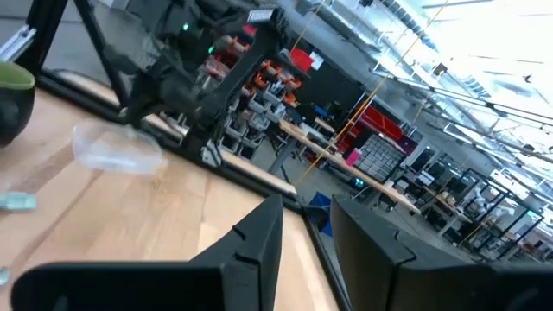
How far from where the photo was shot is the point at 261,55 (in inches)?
25.77

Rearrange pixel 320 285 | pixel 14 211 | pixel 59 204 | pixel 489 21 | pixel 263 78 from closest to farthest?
1. pixel 14 211
2. pixel 59 204
3. pixel 320 285
4. pixel 263 78
5. pixel 489 21

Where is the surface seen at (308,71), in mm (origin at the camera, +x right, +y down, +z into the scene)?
(267, -705, 2302)

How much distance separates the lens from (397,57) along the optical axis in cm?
483.9

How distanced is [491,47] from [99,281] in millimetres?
5712

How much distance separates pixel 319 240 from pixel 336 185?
383.2 cm

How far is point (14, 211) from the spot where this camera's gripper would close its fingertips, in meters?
0.394

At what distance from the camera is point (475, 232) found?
16.868ft

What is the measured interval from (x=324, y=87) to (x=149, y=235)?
4.353m

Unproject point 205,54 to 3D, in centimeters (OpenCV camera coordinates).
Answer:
(-11.9, -17.2, 47.1)

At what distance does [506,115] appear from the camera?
187.66 inches

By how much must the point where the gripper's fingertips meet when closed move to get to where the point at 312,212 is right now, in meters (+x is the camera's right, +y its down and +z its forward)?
(0.092, 0.138, 0.690)

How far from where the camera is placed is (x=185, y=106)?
1.509 ft

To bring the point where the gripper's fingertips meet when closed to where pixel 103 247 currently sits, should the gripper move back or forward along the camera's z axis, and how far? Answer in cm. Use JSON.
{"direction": "forward", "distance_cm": 25.0}

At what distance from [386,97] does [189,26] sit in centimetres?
530.8

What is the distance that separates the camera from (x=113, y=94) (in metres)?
0.719

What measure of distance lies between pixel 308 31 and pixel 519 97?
371.0 centimetres

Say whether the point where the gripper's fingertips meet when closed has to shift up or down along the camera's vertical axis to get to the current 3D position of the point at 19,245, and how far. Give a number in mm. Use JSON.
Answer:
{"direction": "down", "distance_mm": 77}

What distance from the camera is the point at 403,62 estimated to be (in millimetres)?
4846

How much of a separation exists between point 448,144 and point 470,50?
1650 millimetres

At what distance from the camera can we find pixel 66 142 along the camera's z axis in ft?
1.603

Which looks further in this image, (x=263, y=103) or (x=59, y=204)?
(x=263, y=103)

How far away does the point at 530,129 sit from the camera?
474.0cm

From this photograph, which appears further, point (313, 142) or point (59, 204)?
point (313, 142)

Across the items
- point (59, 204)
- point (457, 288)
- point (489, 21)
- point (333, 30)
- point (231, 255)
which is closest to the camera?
point (457, 288)

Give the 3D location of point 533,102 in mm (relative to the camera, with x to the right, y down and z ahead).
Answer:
(4223, -905, 4587)

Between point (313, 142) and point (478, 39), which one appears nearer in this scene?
point (313, 142)
